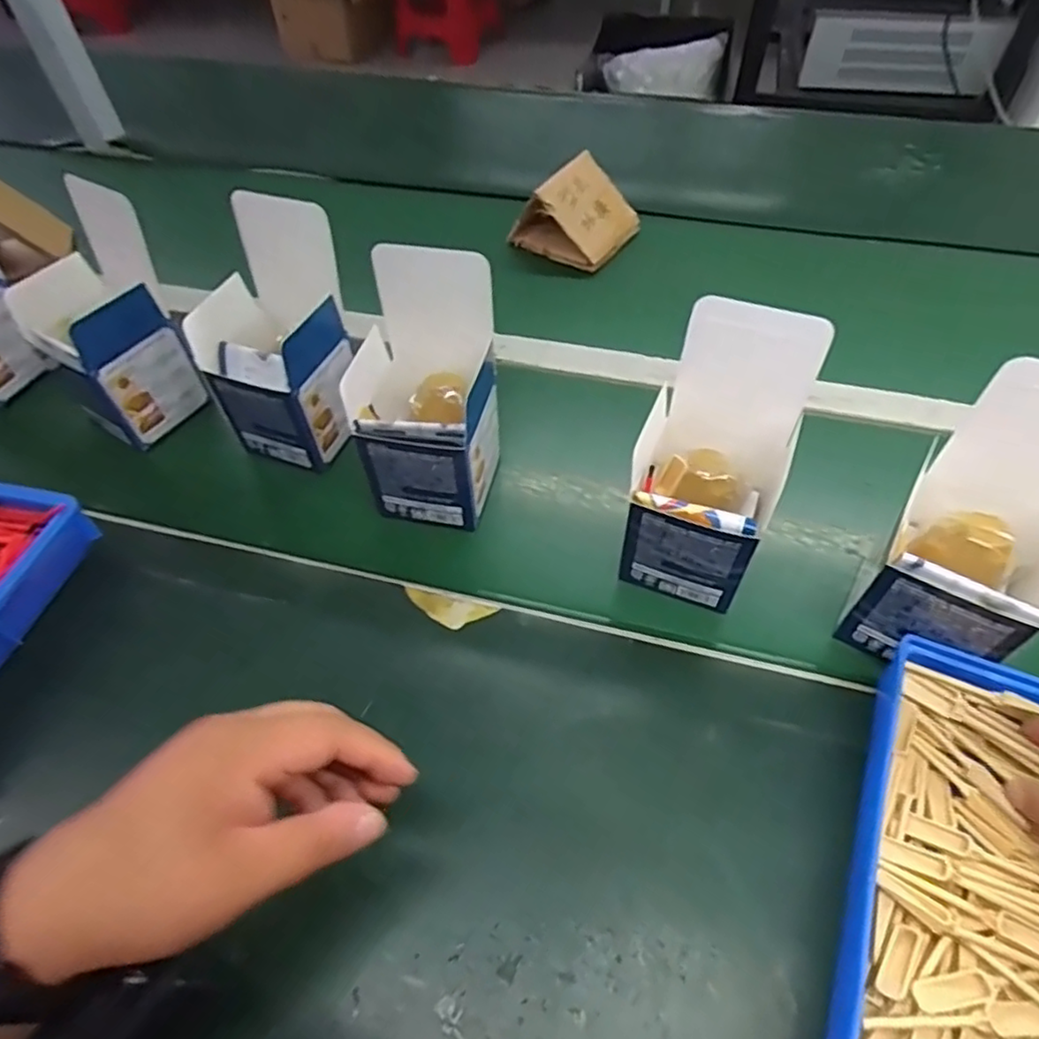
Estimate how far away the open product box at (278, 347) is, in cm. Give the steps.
Opposite edges: (274, 195), (259, 455)
Real size: about 20.5 cm
Size in the image = sqrt((274 - 259)^2 + (455 - 195)^2) = 260 px
Focal length: about 650 px
Distance = focal length * real size / size in the image = 650 * 20.5 / 260 = 51.2 cm
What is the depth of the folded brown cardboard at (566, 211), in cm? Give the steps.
Opposite edges: (511, 245), (599, 165)
Real size: about 13.1 cm
Size in the image = sqrt((599 - 511)^2 + (245 - 165)^2) = 119 px
Distance = focal length * real size / size in the image = 650 * 13.1 / 119 = 71.6 cm
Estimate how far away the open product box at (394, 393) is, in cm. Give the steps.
Opposite edges: (421, 246), (421, 522)
Real size: about 19.9 cm
Size in the image = 522 - 246 = 276 px
Distance = focal length * real size / size in the image = 650 * 19.9 / 276 = 46.9 cm
